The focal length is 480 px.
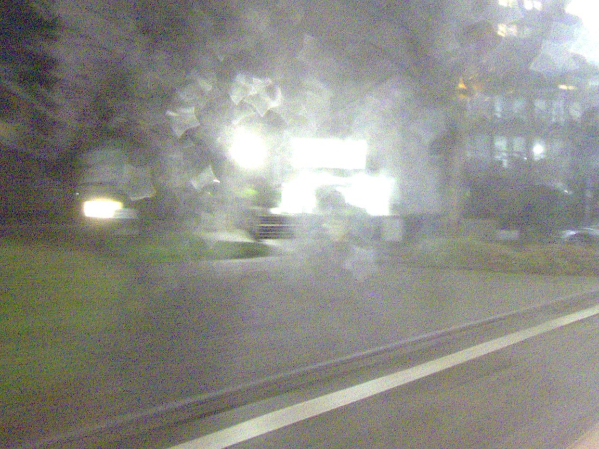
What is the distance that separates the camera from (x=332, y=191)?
30.8 meters

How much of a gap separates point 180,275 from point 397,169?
2888 centimetres

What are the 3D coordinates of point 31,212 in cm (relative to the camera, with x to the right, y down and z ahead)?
(-886, -39, 1579)

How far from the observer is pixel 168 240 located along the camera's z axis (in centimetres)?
1687

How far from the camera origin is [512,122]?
3961 centimetres

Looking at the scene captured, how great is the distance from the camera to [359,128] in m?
44.2

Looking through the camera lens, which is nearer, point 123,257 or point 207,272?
point 207,272

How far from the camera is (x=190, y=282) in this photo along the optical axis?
349 inches

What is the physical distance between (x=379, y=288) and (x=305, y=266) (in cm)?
254

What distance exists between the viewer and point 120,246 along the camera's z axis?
13712 millimetres

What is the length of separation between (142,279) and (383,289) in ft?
14.8

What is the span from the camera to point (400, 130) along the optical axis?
3568 centimetres

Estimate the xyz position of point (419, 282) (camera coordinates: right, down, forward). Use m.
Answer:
(2.39, 1.11, 9.59)

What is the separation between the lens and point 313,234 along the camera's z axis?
886 inches

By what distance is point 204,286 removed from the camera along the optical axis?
8659mm

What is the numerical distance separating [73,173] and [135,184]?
10.1 ft

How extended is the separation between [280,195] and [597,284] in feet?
124

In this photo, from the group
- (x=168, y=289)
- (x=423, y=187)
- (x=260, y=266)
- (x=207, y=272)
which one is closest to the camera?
(x=168, y=289)

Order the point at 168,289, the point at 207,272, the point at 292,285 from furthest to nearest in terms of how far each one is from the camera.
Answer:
the point at 207,272, the point at 292,285, the point at 168,289

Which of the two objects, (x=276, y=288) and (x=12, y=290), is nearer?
(x=12, y=290)

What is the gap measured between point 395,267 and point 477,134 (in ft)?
102

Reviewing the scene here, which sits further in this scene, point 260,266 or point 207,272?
point 260,266

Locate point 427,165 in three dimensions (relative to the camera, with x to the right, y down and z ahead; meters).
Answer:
(9.69, -4.33, 36.05)
